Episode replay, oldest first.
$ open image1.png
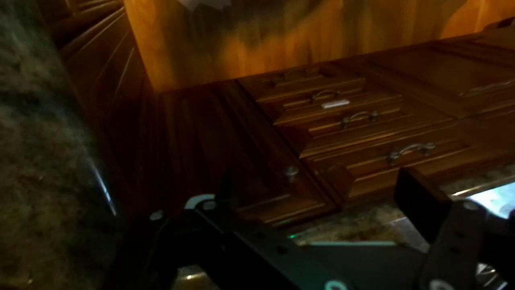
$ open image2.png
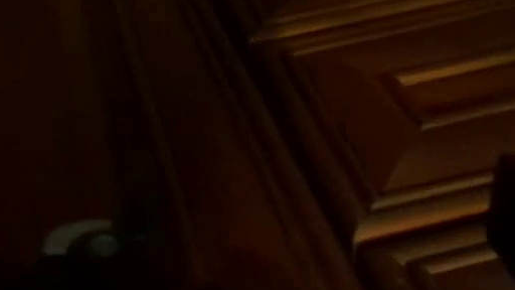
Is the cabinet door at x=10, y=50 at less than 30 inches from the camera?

Yes

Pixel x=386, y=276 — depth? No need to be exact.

11 inches

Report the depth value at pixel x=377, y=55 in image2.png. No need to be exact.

16 inches

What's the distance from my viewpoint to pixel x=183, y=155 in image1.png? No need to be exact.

25 inches

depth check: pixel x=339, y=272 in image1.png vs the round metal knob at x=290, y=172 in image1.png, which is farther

The round metal knob at x=290, y=172 in image1.png

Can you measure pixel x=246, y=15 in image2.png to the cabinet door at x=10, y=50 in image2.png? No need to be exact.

6 inches

